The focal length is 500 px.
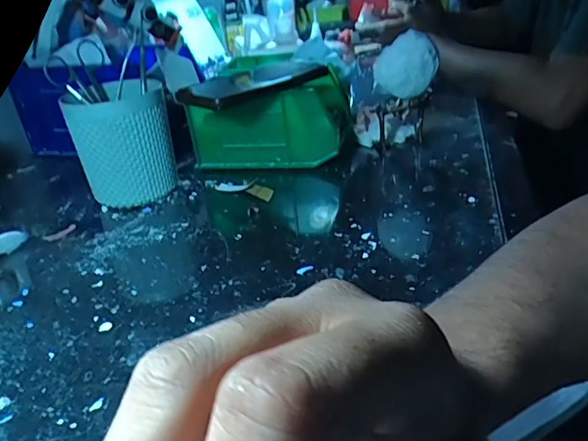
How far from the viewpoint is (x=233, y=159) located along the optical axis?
0.558 meters

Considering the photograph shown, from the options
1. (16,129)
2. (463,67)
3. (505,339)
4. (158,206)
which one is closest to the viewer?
(505,339)

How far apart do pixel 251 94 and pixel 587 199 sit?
1.098 feet

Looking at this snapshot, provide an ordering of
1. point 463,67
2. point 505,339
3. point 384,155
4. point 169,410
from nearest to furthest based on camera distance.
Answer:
point 169,410, point 505,339, point 384,155, point 463,67

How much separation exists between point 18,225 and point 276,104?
28.6cm

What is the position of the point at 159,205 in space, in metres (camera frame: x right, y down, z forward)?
(-0.135, -0.015, 0.500)

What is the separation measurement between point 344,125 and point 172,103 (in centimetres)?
20.4

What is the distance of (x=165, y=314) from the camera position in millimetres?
347

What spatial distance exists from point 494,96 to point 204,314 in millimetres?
533

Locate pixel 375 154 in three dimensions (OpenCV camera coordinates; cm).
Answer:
(9.5, -7.7, 57.9)

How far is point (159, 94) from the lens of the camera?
1.582 feet

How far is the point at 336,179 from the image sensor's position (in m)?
0.518

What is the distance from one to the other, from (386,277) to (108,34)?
0.510m

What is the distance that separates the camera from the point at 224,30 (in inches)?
46.29

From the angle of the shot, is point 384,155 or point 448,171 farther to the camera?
point 384,155

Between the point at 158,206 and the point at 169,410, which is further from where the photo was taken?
the point at 158,206

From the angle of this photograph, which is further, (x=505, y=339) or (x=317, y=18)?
(x=317, y=18)

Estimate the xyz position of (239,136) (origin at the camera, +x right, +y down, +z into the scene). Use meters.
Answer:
(-0.059, -0.092, 0.544)

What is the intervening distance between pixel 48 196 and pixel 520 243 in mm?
489

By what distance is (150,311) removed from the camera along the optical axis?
35.2 cm

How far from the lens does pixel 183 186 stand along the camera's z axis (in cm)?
53.6

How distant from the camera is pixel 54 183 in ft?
1.915

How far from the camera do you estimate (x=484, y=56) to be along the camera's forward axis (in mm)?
713
